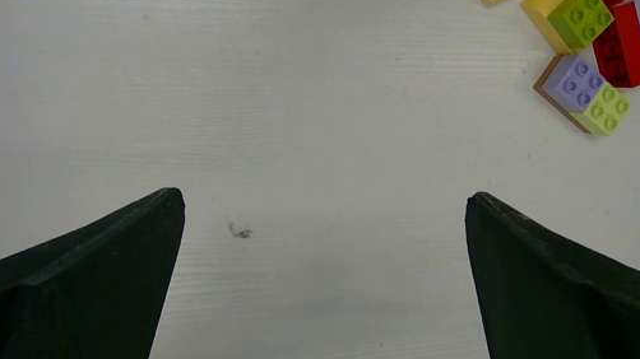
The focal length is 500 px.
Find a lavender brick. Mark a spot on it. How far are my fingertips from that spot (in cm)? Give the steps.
Where the fingertips would meet: at (320, 200), depth: about 14.9 cm
Lavender brick: at (575, 82), depth: about 36.2 cm
Ahead = object depth - fingertip depth = 36.2 - 14.9 = 21.3 cm
Right of the fingertips: about 17.8 cm
Down from the fingertips: about -6.2 cm
Straight-line distance = sqrt(ahead^2 + right^2 + down^2) = sqrt(21.3^2 + 17.8^2 + (-6.2)^2) = 28.4 cm
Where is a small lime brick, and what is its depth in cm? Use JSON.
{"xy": [580, 18], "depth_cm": 35.0}
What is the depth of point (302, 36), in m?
0.35
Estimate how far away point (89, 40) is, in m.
0.32
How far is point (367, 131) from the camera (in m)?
0.37
